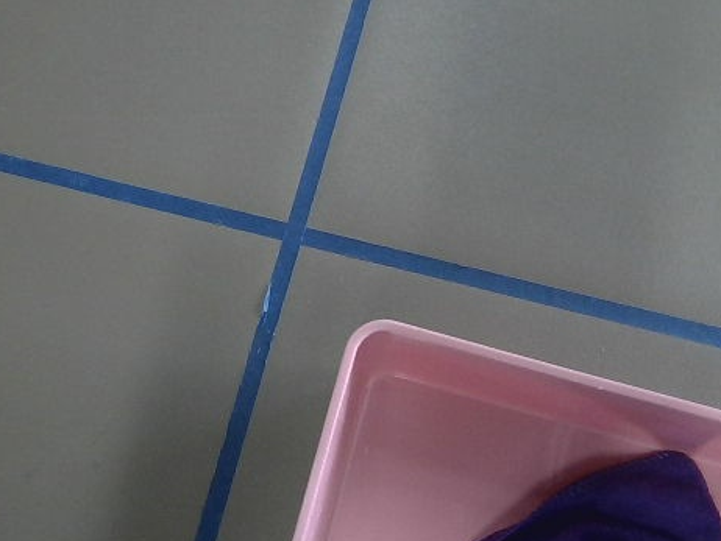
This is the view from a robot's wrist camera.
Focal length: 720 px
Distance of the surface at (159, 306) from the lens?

37.8 cm

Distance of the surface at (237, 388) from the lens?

37.0 cm

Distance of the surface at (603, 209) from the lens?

38.7 cm

